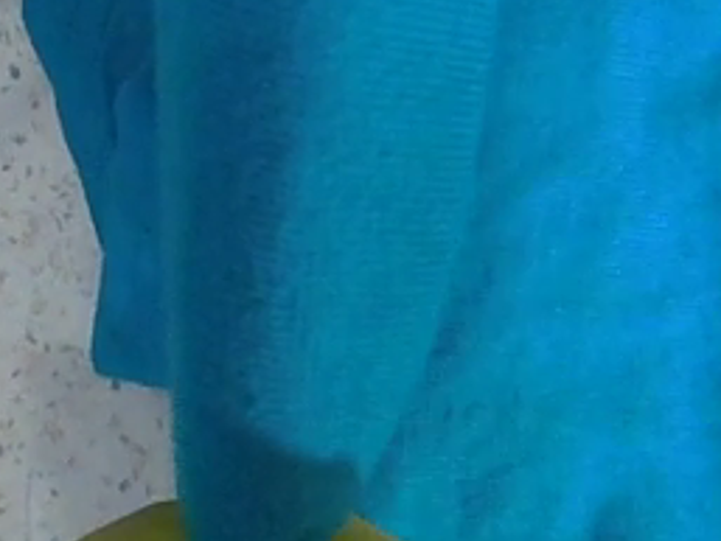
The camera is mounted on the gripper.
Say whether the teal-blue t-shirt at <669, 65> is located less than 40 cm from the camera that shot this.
yes

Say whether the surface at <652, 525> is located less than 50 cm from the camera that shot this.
yes

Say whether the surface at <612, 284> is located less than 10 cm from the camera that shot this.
no

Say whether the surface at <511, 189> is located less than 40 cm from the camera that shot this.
yes

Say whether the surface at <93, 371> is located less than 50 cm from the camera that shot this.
yes

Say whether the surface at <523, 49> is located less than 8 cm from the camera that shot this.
no

